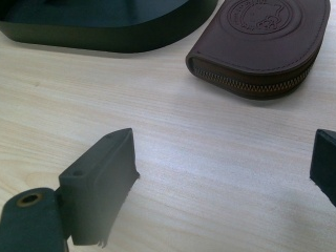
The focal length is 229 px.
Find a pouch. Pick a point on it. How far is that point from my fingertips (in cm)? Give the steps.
Where the fingertips would meet: at (220, 139), depth ≈ 11.2 cm
Pouch: at (263, 43), depth ≈ 15.5 cm
Forward = object depth - fingertip depth = 15.5 - 11.2 = 4.3 cm
Right of the fingertips ≈ 3.3 cm
Down from the fingertips ≈ -6.3 cm
Straight-line distance = sqrt(forward^2 + right^2 + down^2) = sqrt(4.3^2 + 3.3^2 + (-6.3)^2) = 8.3 cm
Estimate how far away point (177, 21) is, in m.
0.20
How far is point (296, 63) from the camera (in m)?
0.14
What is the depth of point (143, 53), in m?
0.21
